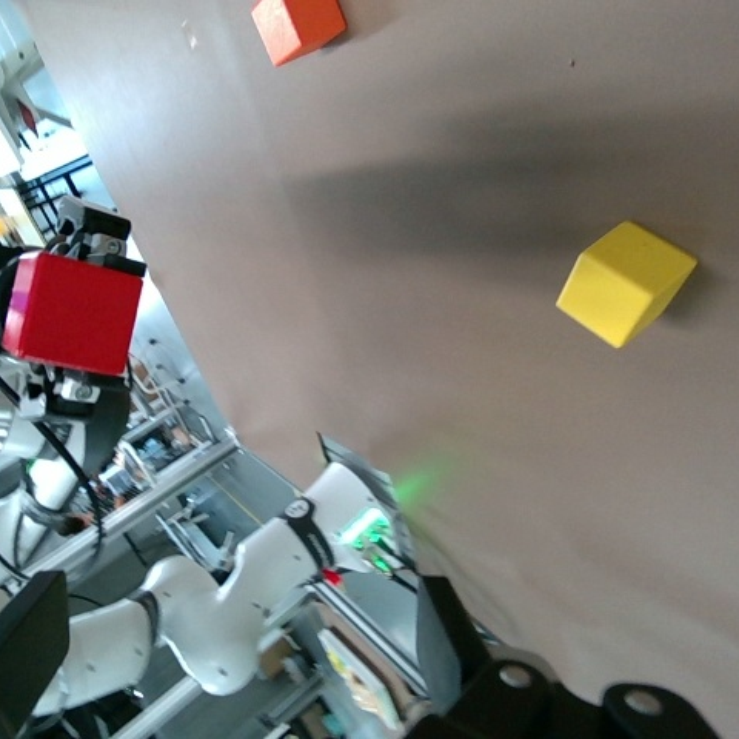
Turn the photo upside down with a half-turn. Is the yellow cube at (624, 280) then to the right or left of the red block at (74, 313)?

left

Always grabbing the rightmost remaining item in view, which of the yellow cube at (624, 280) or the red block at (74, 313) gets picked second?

the red block

